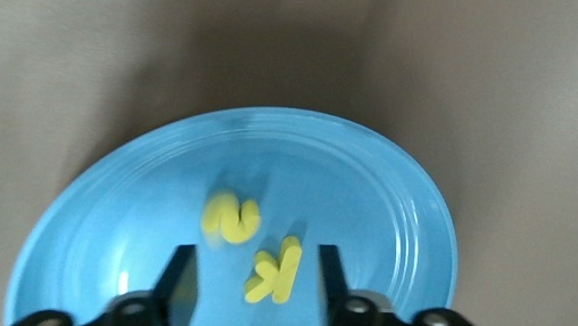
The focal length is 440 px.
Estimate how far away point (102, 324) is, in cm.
11.2
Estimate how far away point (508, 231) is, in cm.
24.4
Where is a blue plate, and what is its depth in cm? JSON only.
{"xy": [328, 181], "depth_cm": 20.4}
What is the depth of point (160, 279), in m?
0.13
